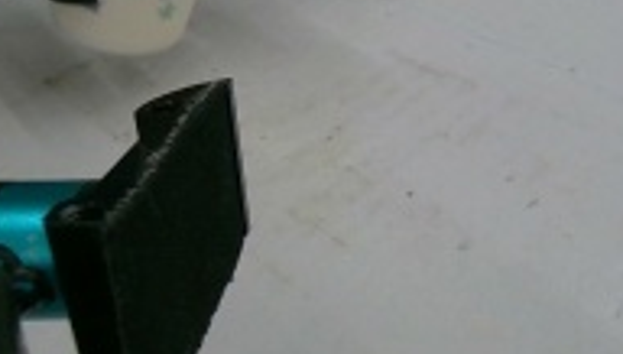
Identify whichever of the spot at pixel <549, 186> and the spot at pixel <494, 50> lies farther from the camera.

It would be the spot at pixel <494, 50>.

Is the spot at pixel <410, 225> out past 0.45 metres from the camera? (yes/no)

No.

Depth to the spot at pixel <582, 180>, please. (Unit: m)

Roughly 0.249 metres from the viewpoint.

Estimate depth: the spot at pixel <559, 336>. (Unit: m)

Estimated at 0.203 metres.

Is it the spot at pixel <381, 79> or the spot at pixel <400, 186> that's closer to the camera?

The nearer one is the spot at pixel <400, 186>.

How far is the spot at pixel <494, 50> to the spot at pixel <381, 79> in m?

Roughly 0.056 metres in a straight line.

